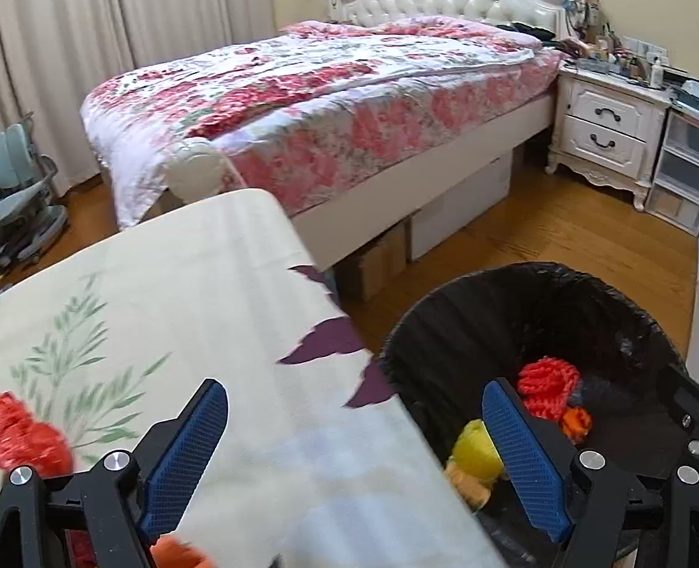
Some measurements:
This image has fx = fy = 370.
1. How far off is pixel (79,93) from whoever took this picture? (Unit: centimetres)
Pixel (79,93) sits about 185.8 cm away.
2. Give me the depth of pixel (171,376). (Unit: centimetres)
Close to 19.2 cm.
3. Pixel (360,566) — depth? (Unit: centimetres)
Pixel (360,566) sits about 11.7 cm away.
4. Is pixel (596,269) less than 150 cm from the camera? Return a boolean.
true
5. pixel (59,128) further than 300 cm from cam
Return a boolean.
false
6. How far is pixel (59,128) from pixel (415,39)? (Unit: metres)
Somewhere around 2.386 m.
